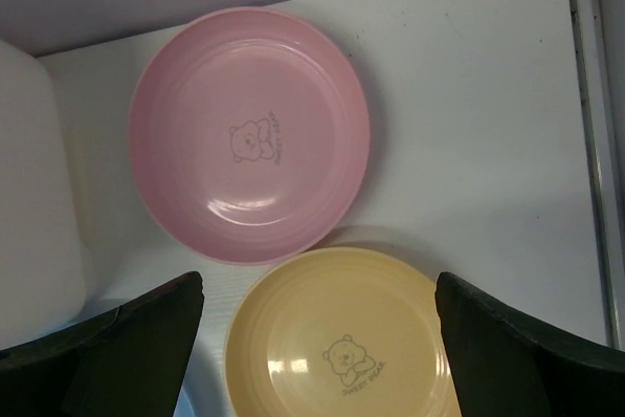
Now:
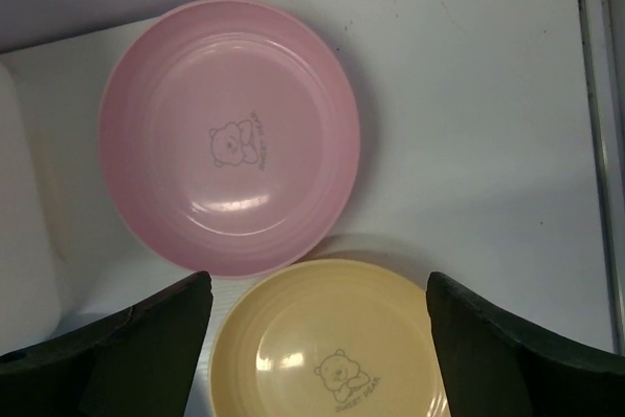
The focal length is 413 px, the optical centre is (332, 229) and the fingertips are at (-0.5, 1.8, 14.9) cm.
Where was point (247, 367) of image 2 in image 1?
[259, 350]
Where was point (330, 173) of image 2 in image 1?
[341, 169]
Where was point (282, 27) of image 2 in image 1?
[299, 34]
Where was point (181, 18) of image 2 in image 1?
[206, 25]
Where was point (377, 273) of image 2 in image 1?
[384, 262]
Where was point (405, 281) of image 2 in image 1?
[412, 269]
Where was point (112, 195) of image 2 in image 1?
[138, 186]
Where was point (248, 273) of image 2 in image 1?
[262, 260]
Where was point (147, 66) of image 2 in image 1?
[174, 69]
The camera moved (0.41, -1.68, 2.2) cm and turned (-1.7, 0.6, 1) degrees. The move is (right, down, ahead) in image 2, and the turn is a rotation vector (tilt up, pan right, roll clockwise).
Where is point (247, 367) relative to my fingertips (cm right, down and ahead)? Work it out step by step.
Same point in image 1: (259, 350)
Lens distortion: small
Without the rotation = (259, 350) rotated by (1.7, -0.6, -1) degrees = (257, 338)
Shift in y = 338 - 367 = -29 px
Pixels from centre = 338 - 229 = 109 px
Depth = (focal length * move down - pixels from centre * move ahead) / shift = (413 * (-1.68) - 109 * 2.2) / (-29) = (-693.84 - 239.8) / (-29) = -933.64 / (-29) = 32.2 cm
Right of the camera = (x - centre x) * depth / focal length = (247 - 332) * 32.2 / 413 = -6.6 cm
Down from the camera = (y - centre y) * depth / focal length = (367 - 229) * 32.2 / 413 = 10.8 cm
From the fingertips = (right, down, depth) - fingertips = (-6.6, 10.8, 32.2) - (-0.5, 1.8, 14.9) = (-6.1, 9.0, 17.3) cm
Between the fingers? no
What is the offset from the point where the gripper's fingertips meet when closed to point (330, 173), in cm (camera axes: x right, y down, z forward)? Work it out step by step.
Same point in image 1: (341, 169)
Lens distortion: small
Without the rotation = (341, 169) rotated by (1.7, -0.6, -1) degrees = (336, 156)
Shift in y = 156 - 173 = -17 px
Pixels from centre = 156 - 229 = -73 px
Depth = (focal length * move down - pixels from centre * move ahead) / shift = (413 * (-1.68) - (-73) * 2.2) / (-17) = (-693.84 - (-160.6)) / (-17) = -533.24 / (-17) = 31.4 cm
Right of the camera = (x - centre x) * depth / focal length = (330 - 332) * 31.4 / 413 = -0.2 cm
Down from the camera = (y - centre y) * depth / focal length = (173 - 229) * 31.4 / 413 = -4.3 cm
From the fingertips = (right, down, depth) - fingertips = (-0.2, -4.3, 31.4) - (-0.5, 1.8, 14.9) = (0.3, -6.1, 16.5) cm
Between the fingers? no
